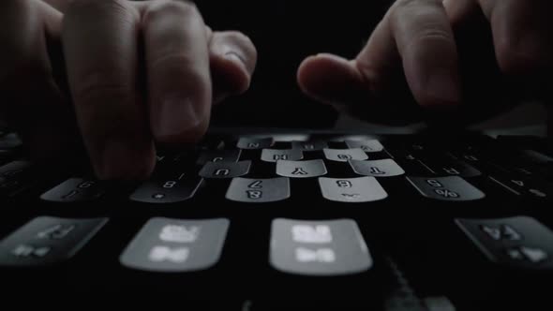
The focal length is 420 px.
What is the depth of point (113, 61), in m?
0.09
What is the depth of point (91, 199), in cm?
8.0
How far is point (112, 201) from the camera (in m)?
0.08
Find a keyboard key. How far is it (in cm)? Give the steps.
Location: (176, 245)
Edges: (121, 255), (226, 237)
Size in the image = √((226 − 121)² + (255 − 237)²) = 107 px
Physical size ≈ 1.6 cm
Distance from the camera = focal length × physical size / size in the image = 420 × 1.6 / 107 = 6.3 cm
